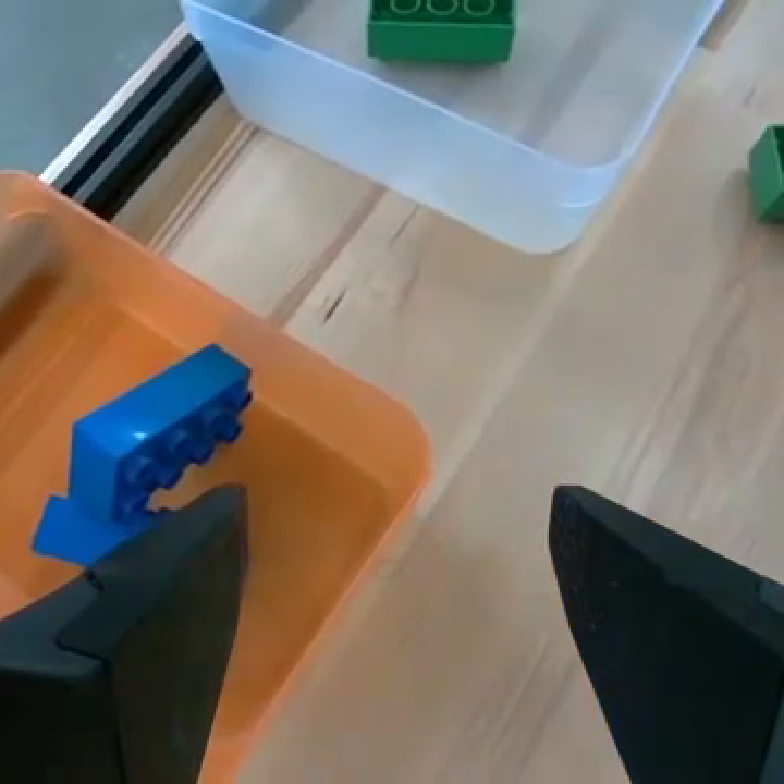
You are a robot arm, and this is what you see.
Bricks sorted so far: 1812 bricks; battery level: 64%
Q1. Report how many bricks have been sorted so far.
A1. 1812 bricks have been sorted so far.

Q2. distance from fingertips to the blue block seen at [151, 445]?
A2. Approximately 12.6 centimetres

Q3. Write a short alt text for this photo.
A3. A black gripper hovers over a wooden surface with toy bricks and two plastic bins.

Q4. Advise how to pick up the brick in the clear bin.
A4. Grip it firmly by opposite sides.

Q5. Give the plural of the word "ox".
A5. Oxen

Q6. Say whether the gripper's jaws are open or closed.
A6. The gripper's jaws are open, with a wide gap between them.

